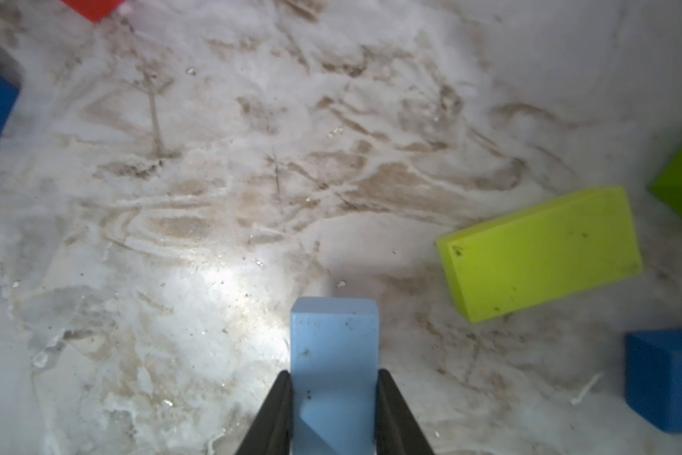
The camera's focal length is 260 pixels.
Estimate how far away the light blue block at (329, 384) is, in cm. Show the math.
Actual size ≈ 2.7 cm
Opposite edges: (292, 384), (376, 384)
Apparent size = 376 - 292 = 84 px
Depth = focal length · actual size / apparent size = 260 · 2.7 / 84 = 8.4 cm
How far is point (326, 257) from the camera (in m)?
0.113
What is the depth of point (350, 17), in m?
0.102
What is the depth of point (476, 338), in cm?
11.2
